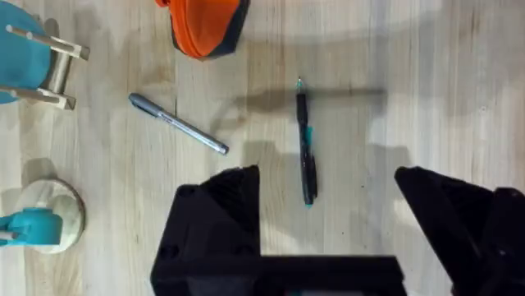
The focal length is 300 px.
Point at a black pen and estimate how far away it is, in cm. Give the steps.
Pixel: (308, 173)
Edge pixels: (302, 80), (311, 206)
Apparent span = √((311 − 302)² + (206 − 80)²) = 126 px
Physical span ≈ 14.5 cm
Distance from the camera = focal length × physical span ÷ apparent span = 300 × 14.5 ÷ 126 = 34.5 cm
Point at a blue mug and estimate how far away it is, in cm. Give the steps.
Pixel: (35, 224)
Edge pixels: (30, 208), (31, 244)
Apparent span = √((31 − 30)² + (244 − 208)²) = 36 px
Physical span ≈ 4.0 cm
Distance from the camera = focal length × physical span ÷ apparent span = 300 × 4.0 ÷ 36 = 33.3 cm
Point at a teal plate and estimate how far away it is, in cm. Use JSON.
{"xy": [25, 54], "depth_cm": 35.9}
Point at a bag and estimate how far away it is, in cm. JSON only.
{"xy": [207, 20], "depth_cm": 30.2}
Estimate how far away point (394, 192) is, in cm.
33.7
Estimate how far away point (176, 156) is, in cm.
37.6
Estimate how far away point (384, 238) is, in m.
0.341
